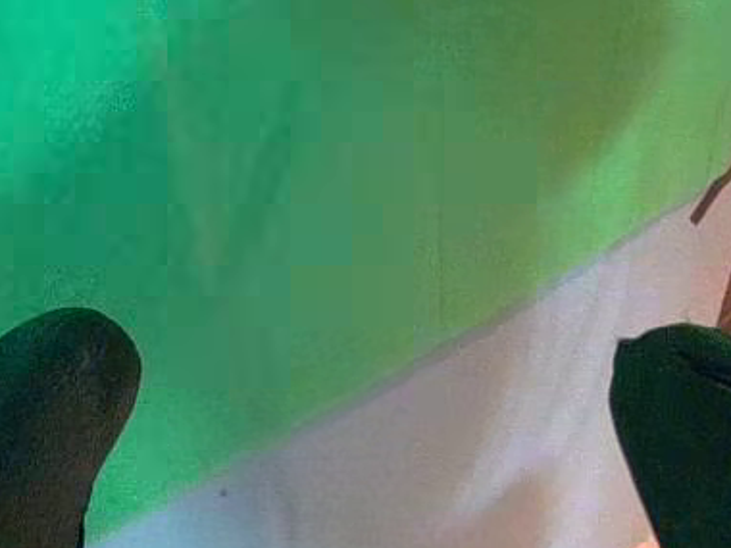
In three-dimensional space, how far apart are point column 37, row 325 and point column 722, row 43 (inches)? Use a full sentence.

A straight line from point column 37, row 325 to point column 722, row 43 would be 19 inches long.

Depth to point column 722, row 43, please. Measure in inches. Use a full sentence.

The range from the camera to point column 722, row 43 is 19 inches.

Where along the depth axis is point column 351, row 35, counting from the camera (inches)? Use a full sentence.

The camera is separated from point column 351, row 35 by 12 inches.

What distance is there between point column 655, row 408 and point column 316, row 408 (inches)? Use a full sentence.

As the crow flies, point column 655, row 408 to point column 316, row 408 is 13 inches.

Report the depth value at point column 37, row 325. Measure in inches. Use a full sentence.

The estimated depth of point column 37, row 325 from the camera is 4 inches.

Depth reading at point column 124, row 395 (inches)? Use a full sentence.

Relative to the camera, point column 124, row 395 sits at a depth of 4 inches.

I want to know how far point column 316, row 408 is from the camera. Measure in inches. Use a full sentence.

The photo places point column 316, row 408 at a depth of 16 inches.

